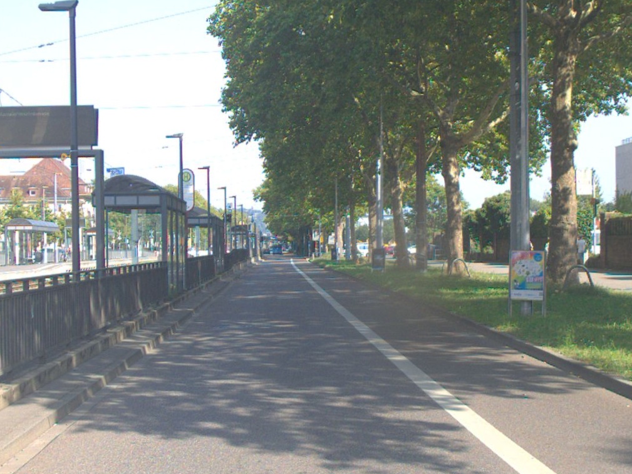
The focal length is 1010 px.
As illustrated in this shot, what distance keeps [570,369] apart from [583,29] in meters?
17.1

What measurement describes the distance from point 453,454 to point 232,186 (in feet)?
199

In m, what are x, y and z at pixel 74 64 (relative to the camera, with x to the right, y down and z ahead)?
(-3.46, -2.35, 14.45)

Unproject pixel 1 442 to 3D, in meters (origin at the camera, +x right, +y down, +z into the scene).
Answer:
(-2.35, 1.46, 7.51)

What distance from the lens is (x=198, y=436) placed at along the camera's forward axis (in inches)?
324

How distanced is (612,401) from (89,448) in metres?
4.97

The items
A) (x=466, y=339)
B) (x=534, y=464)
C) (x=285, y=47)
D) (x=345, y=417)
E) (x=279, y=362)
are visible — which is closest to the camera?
(x=534, y=464)

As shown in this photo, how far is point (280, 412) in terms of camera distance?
30.7 feet

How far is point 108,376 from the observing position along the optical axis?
468 inches

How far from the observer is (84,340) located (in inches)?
543

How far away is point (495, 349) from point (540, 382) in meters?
3.08

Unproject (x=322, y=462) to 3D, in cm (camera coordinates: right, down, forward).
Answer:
(4, 152, 714)

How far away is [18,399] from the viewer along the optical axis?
955cm

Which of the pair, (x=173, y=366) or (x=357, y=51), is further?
(x=357, y=51)

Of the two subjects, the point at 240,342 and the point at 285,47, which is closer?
the point at 240,342

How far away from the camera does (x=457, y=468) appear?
6.92 metres

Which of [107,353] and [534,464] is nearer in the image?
[534,464]

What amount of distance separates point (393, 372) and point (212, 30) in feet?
90.7

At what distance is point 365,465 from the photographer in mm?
6949

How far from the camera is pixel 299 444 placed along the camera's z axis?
7.86 m

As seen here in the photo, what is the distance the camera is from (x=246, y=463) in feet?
23.3

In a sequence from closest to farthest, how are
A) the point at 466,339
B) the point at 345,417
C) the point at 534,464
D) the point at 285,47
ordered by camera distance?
1. the point at 534,464
2. the point at 345,417
3. the point at 466,339
4. the point at 285,47

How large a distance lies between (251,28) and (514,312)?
849 inches
